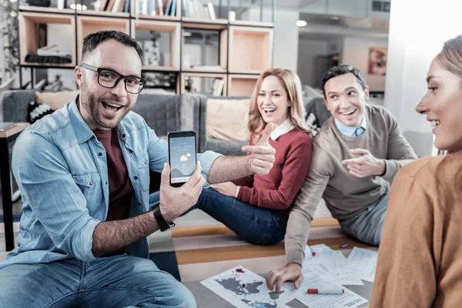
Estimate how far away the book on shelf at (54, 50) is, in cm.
409.8
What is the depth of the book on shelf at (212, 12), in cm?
459.0
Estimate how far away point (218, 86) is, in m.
4.648
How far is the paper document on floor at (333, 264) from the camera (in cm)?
176.3
